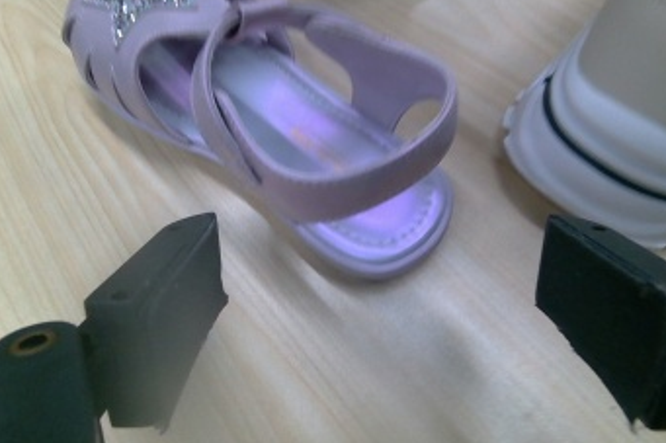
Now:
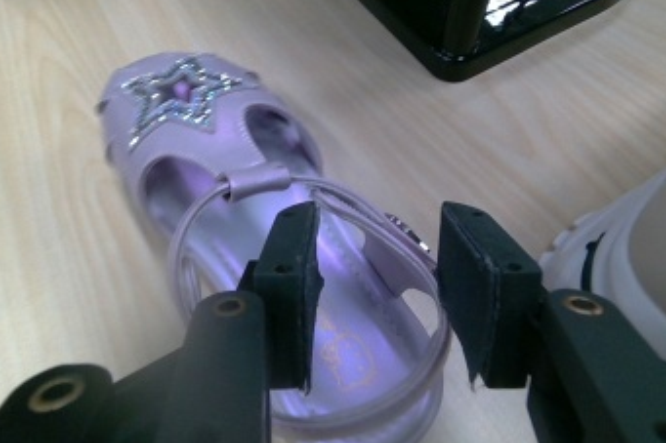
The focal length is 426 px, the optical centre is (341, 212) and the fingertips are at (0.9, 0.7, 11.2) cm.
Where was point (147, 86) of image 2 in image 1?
out of view
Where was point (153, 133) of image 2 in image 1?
[137, 24]
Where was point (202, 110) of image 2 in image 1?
out of view
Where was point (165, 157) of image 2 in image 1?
[155, 38]
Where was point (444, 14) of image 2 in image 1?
out of view
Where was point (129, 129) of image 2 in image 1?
[110, 29]
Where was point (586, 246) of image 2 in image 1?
[543, 81]
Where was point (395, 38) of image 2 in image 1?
out of view
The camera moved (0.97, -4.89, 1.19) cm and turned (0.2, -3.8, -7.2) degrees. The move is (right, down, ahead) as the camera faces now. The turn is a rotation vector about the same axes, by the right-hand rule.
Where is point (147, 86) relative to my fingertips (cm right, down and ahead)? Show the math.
Match in image 1: out of view, so can't triangulate
Estimated depth ≈ 14.9 cm
Right of the camera = (x - centre x) * depth / focal length = (147 - 341) * 14.9 / 426 = -6.8 cm
Down from the camera = (y - centre y) * depth / focal length = (86 - 212) * 14.9 / 426 = -4.4 cm
Offset = (right, down, depth) - fingertips = (-6.8, -4.4, 14.9) - (0.9, 0.7, 11.2) = (-7.7, -5.1, 3.7) cm
Would the fingertips close on that exact spot? no
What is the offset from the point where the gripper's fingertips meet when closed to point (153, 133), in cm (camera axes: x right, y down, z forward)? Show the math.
Match in image 1: (137, 24)
Lens distortion: small
Corrected for the turn = (137, 24) rotated by (-0.2, 3.8, 7.2) degrees = (195, 9)
Parallax in y = 9 - 133 = -124 px
Pixels from centre = 9 - 212 = -203 px
Depth = (focal length * move down - pixels from centre * move ahead) / parallax = (426 * (-4.89) - (-203) * 1.19) / (-124) = (-2083.14 - (-241.57)) / (-124) = -1841.57 / (-124) = 14.9 cm
Right of the camera = (x - centre x) * depth / focal length = (153 - 341) * 14.9 / 426 = -6.6 cm
Down from the camera = (y - centre y) * depth / focal length = (133 - 212) * 14.9 / 426 = -2.8 cm
Offset = (right, down, depth) - fingertips = (-6.6, -2.8, 14.9) - (0.9, 0.7, 11.2) = (-7.5, -3.5, 3.7) cm
Would the fingertips close on that exact spot? no
